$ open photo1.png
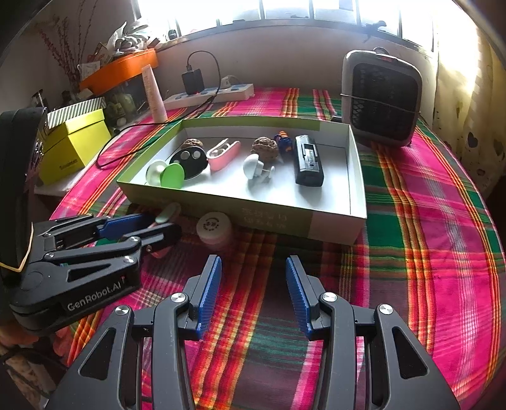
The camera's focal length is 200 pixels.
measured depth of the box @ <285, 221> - 13.8 cm
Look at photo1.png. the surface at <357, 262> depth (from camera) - 12.8 cm
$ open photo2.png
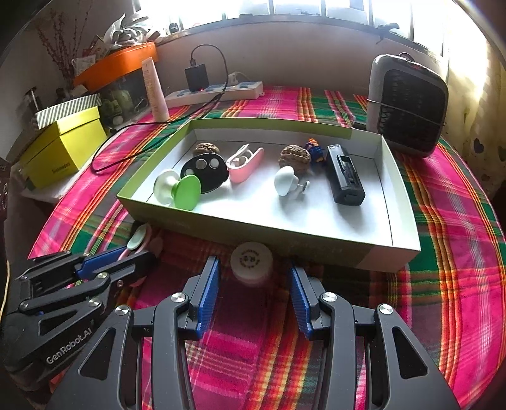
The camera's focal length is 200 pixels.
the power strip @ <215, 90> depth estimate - 37.2 cm
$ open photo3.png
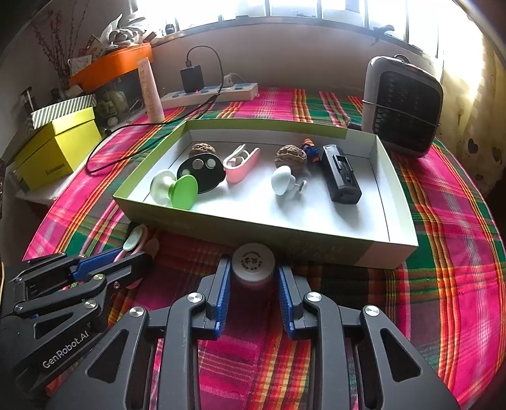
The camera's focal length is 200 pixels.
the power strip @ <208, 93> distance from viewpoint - 36.5 cm
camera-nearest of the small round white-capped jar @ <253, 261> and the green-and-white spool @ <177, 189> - the small round white-capped jar
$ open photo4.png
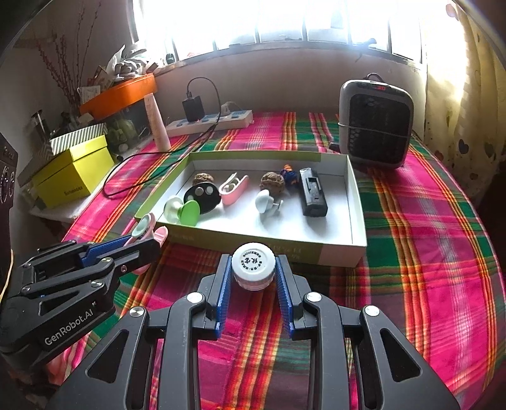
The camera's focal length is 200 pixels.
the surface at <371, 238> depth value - 17.5 cm
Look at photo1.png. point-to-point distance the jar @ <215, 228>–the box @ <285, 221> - 5.1 cm
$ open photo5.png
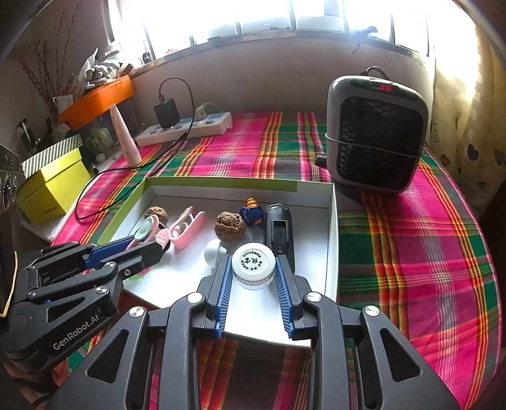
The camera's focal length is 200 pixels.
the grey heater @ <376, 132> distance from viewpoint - 15.4 cm
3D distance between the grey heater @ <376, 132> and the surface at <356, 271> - 13.7 cm
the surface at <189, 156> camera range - 32.8 cm
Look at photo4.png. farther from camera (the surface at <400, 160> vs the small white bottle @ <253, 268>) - the surface at <400, 160>
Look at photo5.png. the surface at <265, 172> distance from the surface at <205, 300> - 21.0 cm
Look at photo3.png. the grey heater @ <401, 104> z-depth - 15.9 cm
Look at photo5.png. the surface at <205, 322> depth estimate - 6.8 cm
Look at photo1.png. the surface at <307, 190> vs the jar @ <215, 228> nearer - the jar @ <215, 228>
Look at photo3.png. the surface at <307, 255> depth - 12.3 cm
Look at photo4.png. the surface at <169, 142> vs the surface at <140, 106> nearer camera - the surface at <169, 142>
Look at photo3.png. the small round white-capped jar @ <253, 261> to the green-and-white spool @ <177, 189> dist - 8.3 cm
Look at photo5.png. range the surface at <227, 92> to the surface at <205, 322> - 54.5 cm
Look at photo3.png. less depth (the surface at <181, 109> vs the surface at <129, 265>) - the surface at <129, 265>
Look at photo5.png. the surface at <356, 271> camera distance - 14.9 cm
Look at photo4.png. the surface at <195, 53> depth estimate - 47.6 cm
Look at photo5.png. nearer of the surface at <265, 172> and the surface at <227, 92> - the surface at <265, 172>
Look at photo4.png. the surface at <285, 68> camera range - 44.9 cm
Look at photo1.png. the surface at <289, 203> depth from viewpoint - 17.3 cm
